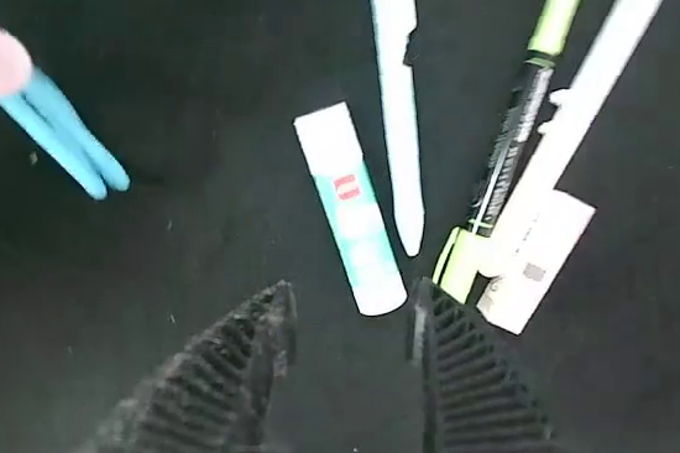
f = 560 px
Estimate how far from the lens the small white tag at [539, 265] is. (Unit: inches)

Looks like 9.6 inches.

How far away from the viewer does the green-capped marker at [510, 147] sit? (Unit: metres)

It's about 0.230 metres away.

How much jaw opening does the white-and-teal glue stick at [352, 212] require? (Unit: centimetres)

2.0 centimetres, roughly.

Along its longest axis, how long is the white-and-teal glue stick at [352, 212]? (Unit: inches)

Approximately 3.2 inches.

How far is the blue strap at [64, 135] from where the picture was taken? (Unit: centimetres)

I'd say 19.4 centimetres.

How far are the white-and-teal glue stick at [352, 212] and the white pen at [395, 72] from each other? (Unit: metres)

Looks like 0.056 metres.

